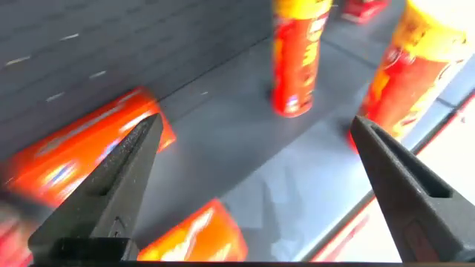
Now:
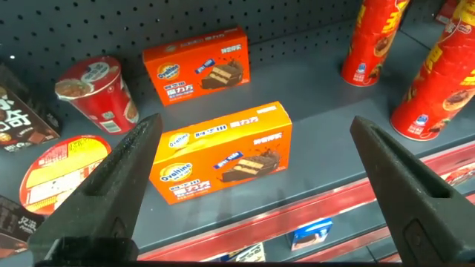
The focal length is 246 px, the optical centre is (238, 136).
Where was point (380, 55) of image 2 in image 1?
[308, 84]
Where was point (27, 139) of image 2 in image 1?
out of view
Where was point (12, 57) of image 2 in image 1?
out of view
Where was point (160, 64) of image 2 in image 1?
[43, 171]
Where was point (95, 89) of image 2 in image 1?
out of view
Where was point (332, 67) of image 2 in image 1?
[261, 97]
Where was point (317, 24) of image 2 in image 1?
[231, 55]
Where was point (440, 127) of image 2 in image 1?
hidden
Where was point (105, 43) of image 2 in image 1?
out of view
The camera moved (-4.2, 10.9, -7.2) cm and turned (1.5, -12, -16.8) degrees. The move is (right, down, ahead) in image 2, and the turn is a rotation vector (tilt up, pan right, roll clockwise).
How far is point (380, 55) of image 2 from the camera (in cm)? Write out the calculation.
Same point in image 1: (308, 84)
Lens distortion: small
Corrected for the turn = (308, 84) rotated by (-1.5, 12, 16.8) degrees = (380, 118)
Disparity in y = 118 - 55 = 63 px
Pixels from centre = 118 - 136 = -18 px
Depth = (focal length × move down - pixels from centre × move ahead) / disparity = (246 × 10.9 - (-18) × (-7.2)) / 63 = (2681.4 - 129.6) / 63 = 2551.8 / 63 = 40.5 cm
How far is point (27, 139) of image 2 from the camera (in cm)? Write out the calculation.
Same point in image 1: out of view, so can't triangulate
Depth ≈ 40.9 cm
